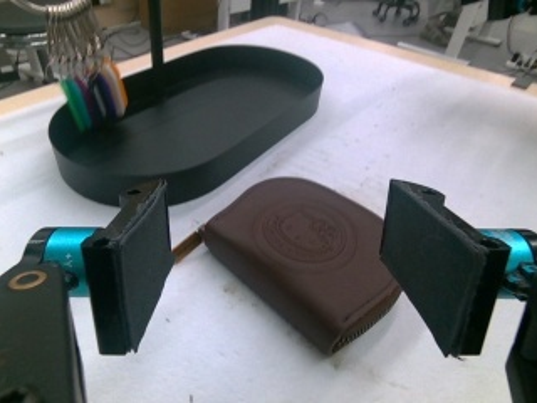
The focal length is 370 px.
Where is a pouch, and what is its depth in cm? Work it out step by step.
Position in the image: (301, 244)
Opposite edges: (247, 192), (383, 314)
Size in pixels = √((383 − 247)² + (314 − 192)²) = 183 px
True size ≈ 10.6 cm
Depth = focal length × true size ÷ size in pixels = 370 × 10.6 ÷ 183 = 21.4 cm
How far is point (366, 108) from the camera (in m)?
0.403
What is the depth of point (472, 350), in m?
0.075
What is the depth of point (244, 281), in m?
0.211
